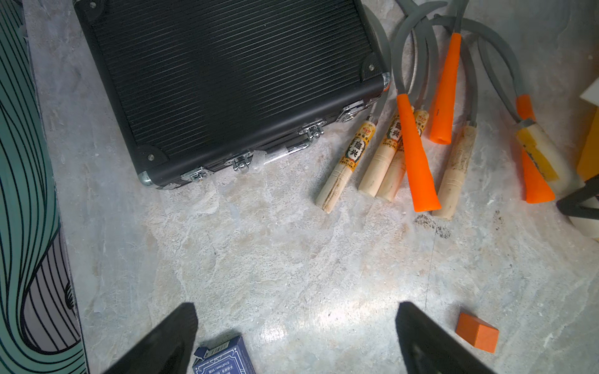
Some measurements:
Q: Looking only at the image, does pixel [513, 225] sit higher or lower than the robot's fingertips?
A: In the image, pixel [513, 225] appears higher than the robot's fingertips.
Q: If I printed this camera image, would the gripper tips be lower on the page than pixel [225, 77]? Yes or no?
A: Yes.
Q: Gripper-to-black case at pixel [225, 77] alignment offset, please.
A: Move 75 mm to the left and 88 mm up to align with the black case at pixel [225, 77].
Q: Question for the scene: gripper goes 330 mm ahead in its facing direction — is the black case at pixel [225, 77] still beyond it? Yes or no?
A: no
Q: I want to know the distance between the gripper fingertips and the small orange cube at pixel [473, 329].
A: That's about 317 mm.
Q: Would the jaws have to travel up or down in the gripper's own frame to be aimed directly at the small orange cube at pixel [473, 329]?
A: For pointing at the small orange cube at pixel [473, 329], the required vertical shift in the gripper's frame is down.
